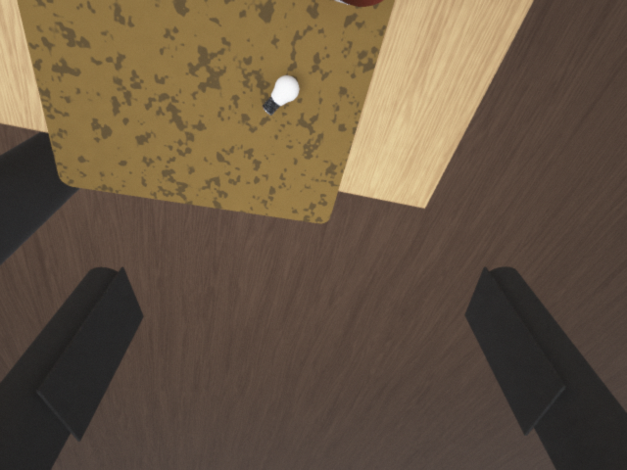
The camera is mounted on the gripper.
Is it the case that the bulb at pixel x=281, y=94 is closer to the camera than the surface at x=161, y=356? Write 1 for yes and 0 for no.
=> 1
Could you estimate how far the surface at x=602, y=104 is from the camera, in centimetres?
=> Its depth is about 105.7 centimetres.
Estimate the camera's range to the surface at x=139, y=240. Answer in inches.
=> It's about 49.4 inches away.
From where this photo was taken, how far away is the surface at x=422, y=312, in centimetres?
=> Close to 160.3 centimetres.
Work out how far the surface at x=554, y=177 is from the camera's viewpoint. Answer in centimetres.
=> 120.5 centimetres, roughly.
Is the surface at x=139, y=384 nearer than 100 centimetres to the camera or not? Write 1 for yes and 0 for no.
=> 0
